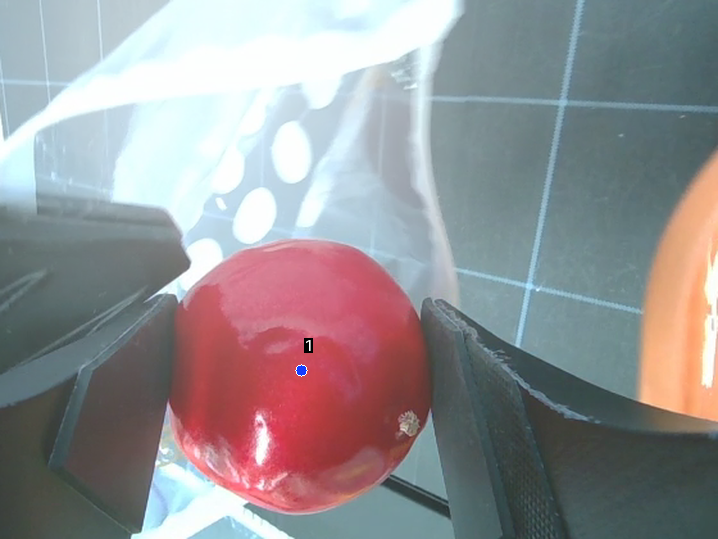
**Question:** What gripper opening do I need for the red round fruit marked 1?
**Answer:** 0.065 meters

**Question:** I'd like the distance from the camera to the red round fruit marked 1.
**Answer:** 0.112 meters

